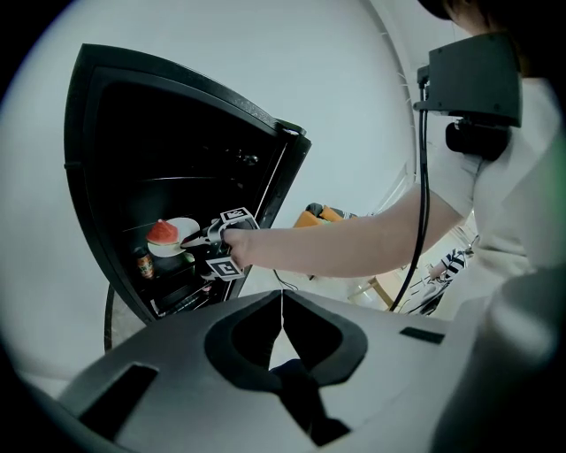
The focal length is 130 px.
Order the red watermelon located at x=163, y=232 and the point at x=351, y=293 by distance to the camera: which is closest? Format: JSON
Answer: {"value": "red watermelon located at x=163, y=232"}
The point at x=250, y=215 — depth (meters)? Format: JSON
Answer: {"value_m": 0.299}
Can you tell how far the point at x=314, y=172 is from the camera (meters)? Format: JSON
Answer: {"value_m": 1.262}
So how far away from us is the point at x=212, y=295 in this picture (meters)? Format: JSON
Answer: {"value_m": 0.639}
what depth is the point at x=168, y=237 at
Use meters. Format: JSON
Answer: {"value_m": 0.301}
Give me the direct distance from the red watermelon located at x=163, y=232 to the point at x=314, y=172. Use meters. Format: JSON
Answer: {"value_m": 1.288}
